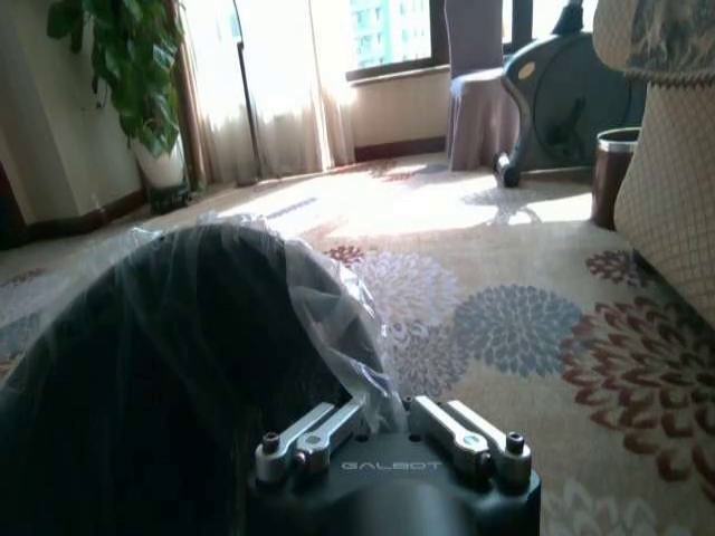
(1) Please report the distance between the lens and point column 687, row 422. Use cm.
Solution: 71.1 centimeters.
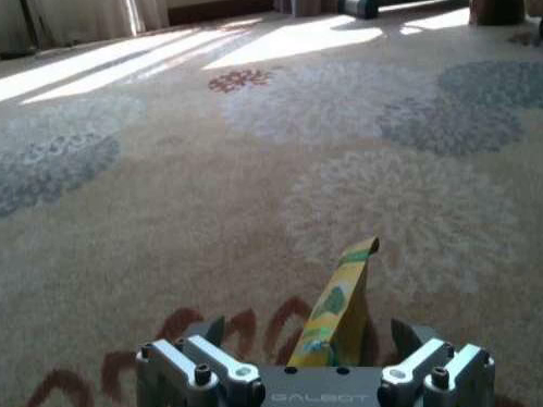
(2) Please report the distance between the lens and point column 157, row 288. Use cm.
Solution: 44.0 centimeters.
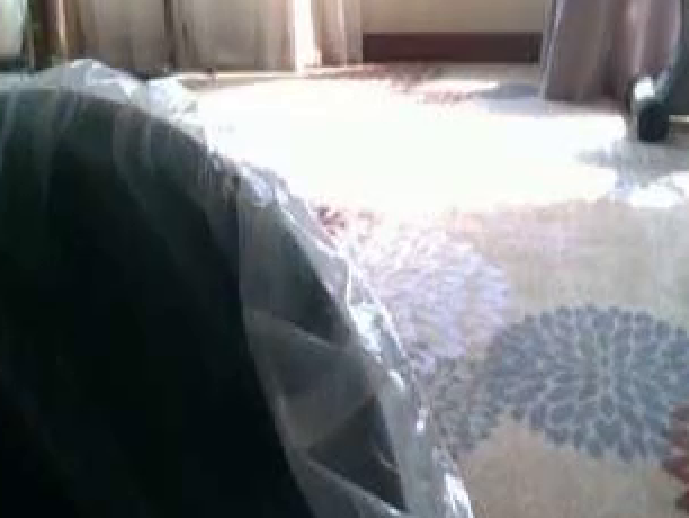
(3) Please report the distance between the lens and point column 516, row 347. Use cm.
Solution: 115.5 centimeters.
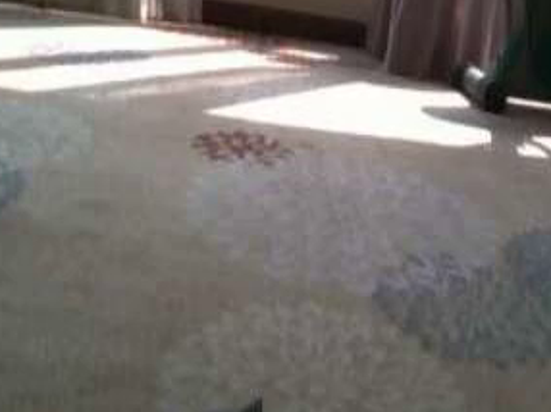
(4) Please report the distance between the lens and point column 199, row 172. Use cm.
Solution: 122.9 centimeters.
